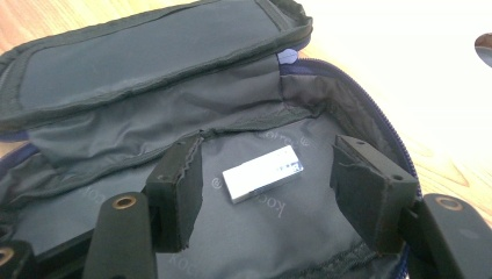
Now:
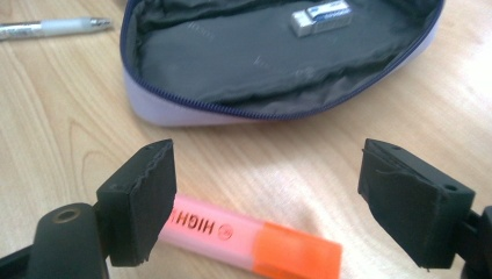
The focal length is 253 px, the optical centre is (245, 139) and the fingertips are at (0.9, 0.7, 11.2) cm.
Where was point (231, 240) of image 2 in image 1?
out of view
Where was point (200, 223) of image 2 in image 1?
out of view
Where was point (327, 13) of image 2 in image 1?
[270, 171]
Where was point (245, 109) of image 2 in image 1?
out of view
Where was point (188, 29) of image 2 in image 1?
[83, 198]
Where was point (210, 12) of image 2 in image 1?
[114, 168]
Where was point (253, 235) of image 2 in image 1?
out of view
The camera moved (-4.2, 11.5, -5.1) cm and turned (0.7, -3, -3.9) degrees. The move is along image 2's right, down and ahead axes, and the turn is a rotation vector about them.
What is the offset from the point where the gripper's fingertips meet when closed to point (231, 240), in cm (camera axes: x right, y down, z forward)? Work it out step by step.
In image 1: out of view, so can't triangulate
Depth by eye ≈ 12.1 cm
Right of the camera = (x - centre x) * depth / focal length = (231 - 245) * 12.1 / 253 = -0.7 cm
Down from the camera = (y - centre y) * depth / focal length = (240 - 139) * 12.1 / 253 = 4.8 cm
Offset = (right, down, depth) - fingertips = (-0.7, 4.8, 12.1) - (0.9, 0.7, 11.2) = (-1.6, 4.1, 0.9) cm
Would the fingertips close on that exact spot? no
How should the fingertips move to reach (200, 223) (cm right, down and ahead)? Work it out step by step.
In image 1: out of view, so can't triangulate
Depth by eye ≈ 12.5 cm
Right of the camera = (x - centre x) * depth / focal length = (200 - 245) * 12.5 / 253 = -2.2 cm
Down from the camera = (y - centre y) * depth / focal length = (223 - 139) * 12.5 / 253 = 4.2 cm
Offset = (right, down, depth) - fingertips = (-2.2, 4.2, 12.5) - (0.9, 0.7, 11.2) = (-3.1, 3.5, 1.3) cm
Would the fingertips close on that exact spot? no
